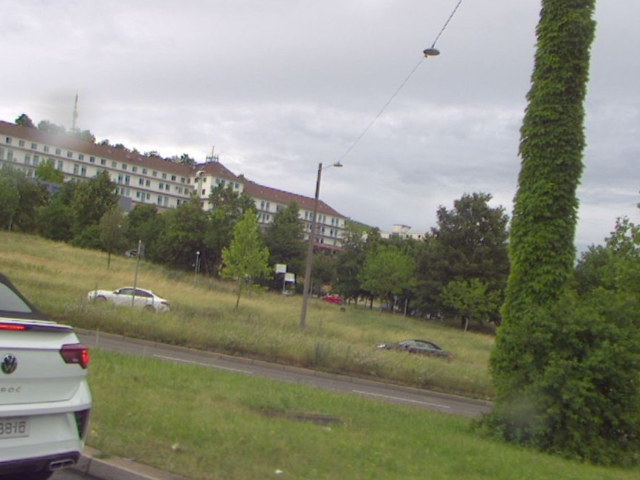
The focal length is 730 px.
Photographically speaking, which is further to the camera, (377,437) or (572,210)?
(572,210)

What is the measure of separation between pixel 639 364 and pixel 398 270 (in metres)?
59.8

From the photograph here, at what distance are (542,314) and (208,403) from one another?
586 centimetres

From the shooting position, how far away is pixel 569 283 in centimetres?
1306

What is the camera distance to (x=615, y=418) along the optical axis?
11.9 m

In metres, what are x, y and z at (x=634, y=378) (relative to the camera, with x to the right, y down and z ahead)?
(5.66, 2.42, 13.40)

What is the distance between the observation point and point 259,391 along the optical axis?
13275mm

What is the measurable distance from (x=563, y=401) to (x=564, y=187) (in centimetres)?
358

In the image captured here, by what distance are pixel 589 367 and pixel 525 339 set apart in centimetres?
111

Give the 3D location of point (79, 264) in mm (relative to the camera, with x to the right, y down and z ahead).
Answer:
(-22887, 2302, 68628)

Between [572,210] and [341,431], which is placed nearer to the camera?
[341,431]

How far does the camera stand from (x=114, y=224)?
227 feet

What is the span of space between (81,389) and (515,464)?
20.2 feet

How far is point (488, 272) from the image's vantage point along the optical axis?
258 ft

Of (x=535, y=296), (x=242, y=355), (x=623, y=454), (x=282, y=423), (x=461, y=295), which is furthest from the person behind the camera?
(x=461, y=295)

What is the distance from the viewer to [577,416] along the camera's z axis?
11797 millimetres

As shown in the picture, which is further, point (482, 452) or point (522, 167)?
point (522, 167)

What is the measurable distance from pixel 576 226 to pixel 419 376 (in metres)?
14.1

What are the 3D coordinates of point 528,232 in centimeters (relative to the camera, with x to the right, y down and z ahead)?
(365, -12, 1313)

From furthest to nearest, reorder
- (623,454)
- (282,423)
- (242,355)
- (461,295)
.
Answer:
(461,295) > (242,355) > (623,454) > (282,423)

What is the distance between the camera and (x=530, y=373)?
1237 cm

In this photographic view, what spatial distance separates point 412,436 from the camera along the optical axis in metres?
9.85

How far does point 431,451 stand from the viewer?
339 inches
